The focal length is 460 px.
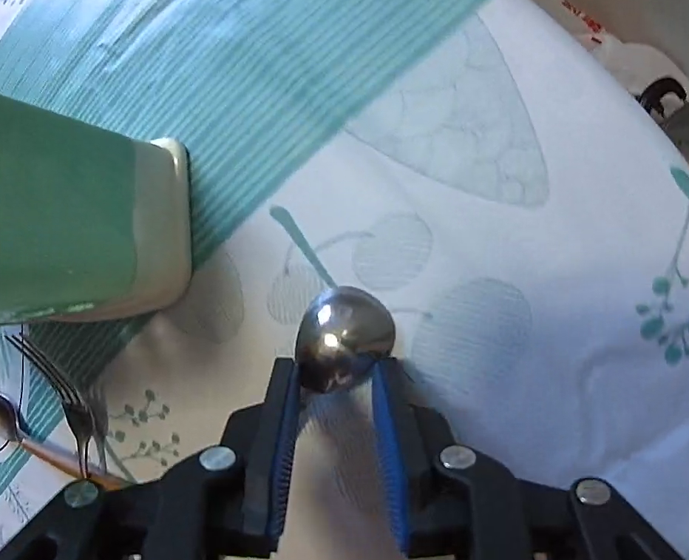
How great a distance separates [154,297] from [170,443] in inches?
2.43

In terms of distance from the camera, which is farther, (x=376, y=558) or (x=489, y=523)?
(x=376, y=558)

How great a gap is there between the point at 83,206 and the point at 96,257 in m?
0.01

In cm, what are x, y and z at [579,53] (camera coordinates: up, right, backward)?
(6.7, 7.2, -11.1)

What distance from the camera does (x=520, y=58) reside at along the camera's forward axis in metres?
0.12

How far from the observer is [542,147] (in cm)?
11.7

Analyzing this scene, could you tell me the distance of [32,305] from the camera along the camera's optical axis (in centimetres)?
9.6

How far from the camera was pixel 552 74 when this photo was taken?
4.49 inches

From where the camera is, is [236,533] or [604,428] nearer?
[236,533]

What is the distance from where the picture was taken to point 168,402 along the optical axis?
15.8 centimetres

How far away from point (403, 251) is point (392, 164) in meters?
0.03

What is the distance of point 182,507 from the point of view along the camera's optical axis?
65mm

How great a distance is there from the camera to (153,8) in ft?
0.51

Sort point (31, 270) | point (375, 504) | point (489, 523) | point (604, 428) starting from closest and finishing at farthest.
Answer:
point (489, 523) → point (31, 270) → point (604, 428) → point (375, 504)

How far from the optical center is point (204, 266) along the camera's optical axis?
151 millimetres

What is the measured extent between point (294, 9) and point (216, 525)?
153 mm

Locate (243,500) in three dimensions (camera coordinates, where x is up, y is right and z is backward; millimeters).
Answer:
(-41, -18, -75)

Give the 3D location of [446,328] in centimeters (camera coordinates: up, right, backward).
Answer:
(-1.4, 2.9, -12.8)

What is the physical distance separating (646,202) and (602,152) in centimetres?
2.0

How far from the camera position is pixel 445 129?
12.5 centimetres

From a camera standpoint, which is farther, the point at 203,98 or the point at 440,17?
the point at 203,98

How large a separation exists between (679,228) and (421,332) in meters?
0.09

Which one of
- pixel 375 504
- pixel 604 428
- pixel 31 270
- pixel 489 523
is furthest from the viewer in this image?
pixel 375 504
